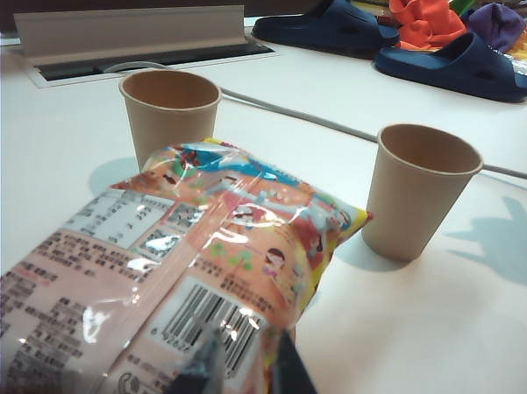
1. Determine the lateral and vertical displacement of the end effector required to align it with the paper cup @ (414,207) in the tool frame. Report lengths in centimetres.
9.8 cm to the right; 7.3 cm down
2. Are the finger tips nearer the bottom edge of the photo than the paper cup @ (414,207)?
yes
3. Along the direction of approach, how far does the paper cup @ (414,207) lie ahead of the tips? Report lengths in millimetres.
177 mm
